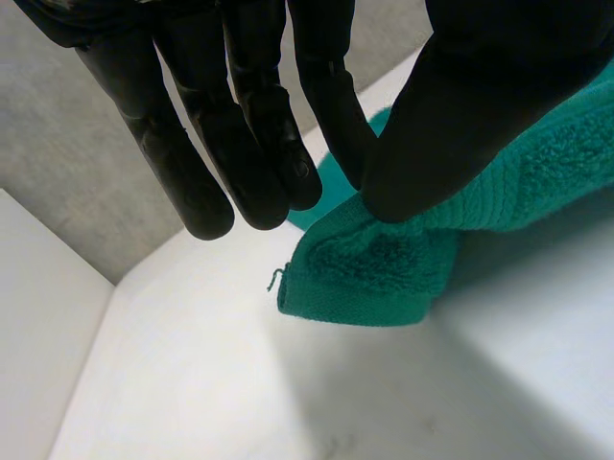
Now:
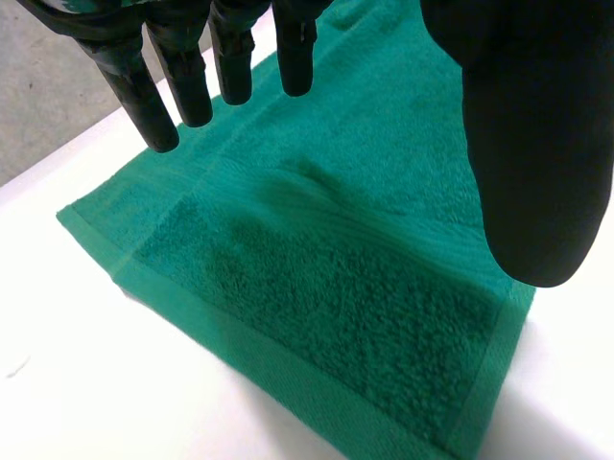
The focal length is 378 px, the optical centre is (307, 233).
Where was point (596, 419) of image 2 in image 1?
out of view
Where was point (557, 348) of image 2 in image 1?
out of view
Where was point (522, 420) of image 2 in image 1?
out of view
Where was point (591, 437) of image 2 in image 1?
out of view
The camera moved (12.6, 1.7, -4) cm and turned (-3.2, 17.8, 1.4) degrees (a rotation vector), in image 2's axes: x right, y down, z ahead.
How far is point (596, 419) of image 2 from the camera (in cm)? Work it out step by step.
Match in image 1: out of view, so can't triangulate
Depth ≈ 12.0 cm
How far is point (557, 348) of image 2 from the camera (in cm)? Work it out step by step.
Match in image 1: out of view, so can't triangulate
Depth ≈ 13.7 cm
